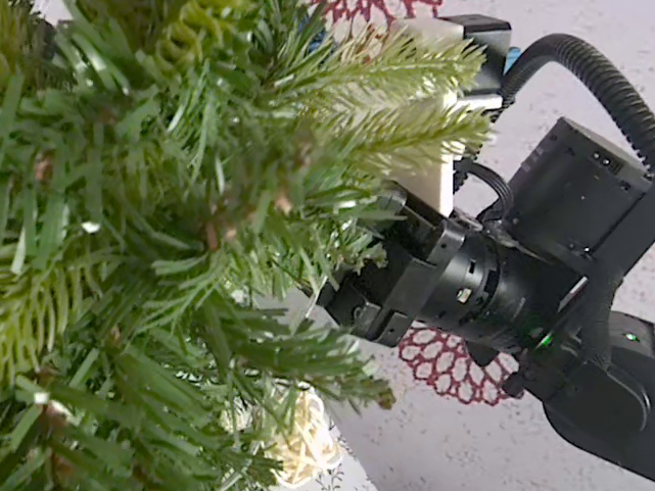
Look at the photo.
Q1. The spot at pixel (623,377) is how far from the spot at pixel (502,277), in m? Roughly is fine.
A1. 0.08 meters

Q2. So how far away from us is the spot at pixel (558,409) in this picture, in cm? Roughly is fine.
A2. 40 centimeters

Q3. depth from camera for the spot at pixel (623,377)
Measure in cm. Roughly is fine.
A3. 39 centimeters

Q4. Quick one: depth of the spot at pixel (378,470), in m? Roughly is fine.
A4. 0.85 meters

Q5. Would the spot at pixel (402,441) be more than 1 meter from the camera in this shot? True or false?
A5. false

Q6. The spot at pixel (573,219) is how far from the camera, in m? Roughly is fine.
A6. 0.38 meters

